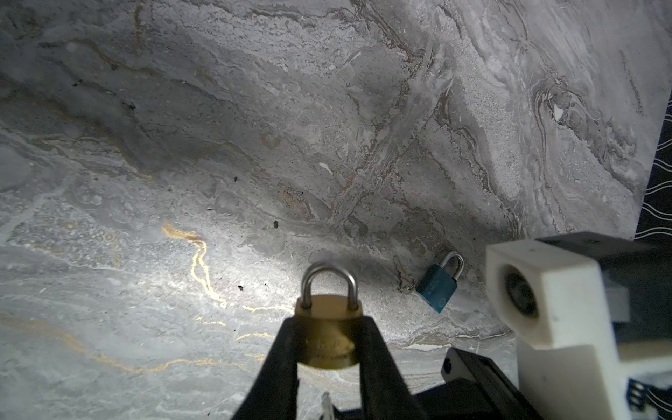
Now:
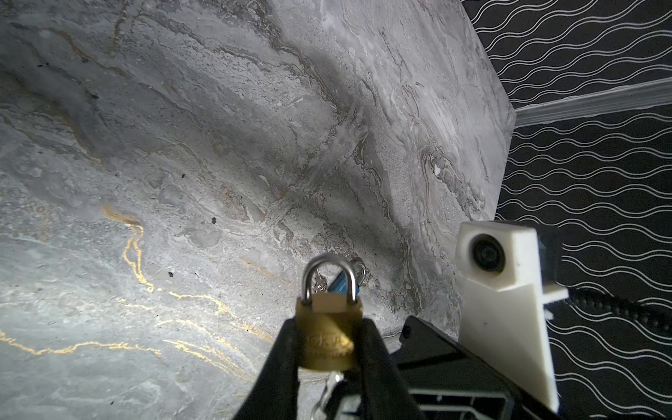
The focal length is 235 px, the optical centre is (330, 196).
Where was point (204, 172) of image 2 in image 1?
[257, 171]
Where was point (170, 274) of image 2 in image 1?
[240, 288]
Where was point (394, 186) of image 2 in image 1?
[495, 146]
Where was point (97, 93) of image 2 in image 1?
[134, 103]
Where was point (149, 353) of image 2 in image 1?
[234, 367]
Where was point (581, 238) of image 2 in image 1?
out of view
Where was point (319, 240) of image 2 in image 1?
[400, 231]
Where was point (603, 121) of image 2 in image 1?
out of view
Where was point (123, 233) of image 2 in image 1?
[187, 250]
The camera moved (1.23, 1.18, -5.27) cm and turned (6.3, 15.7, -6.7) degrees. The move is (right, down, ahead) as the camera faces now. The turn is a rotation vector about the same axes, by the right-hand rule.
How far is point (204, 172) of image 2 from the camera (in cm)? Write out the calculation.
Match in image 1: (257, 171)
Lens distortion: small
Corrected for the turn = (257, 171) rotated by (-6.3, -15.7, 6.7) degrees = (181, 182)
Disparity in x = 181 - 204 = -23 px
Pixels from centre = 181 - 330 = -149 px
Depth = (focal length * move right - pixels from centre * move ahead) / disparity = (235 * 1.23 - (-149) * (-5.27)) / (-23) = (289.05 - 785.23) / (-23) = -496.18 / (-23) = 21.6 cm
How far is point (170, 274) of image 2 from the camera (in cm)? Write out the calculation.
Match in image 1: (240, 288)
Lens distortion: small
Corrected for the turn = (240, 288) rotated by (-6.3, -15.7, 6.7) degrees = (132, 321)
Disparity in y = 321 - 274 = 47 px
Pixels from centre = 321 - 196 = 125 px
Depth = (focal length * move down - pixels from centre * move ahead) / disparity = (235 * 1.18 - 125 * (-5.27)) / 47 = (277.3 - (-658.75)) / 47 = 936.05 / 47 = 19.9 cm
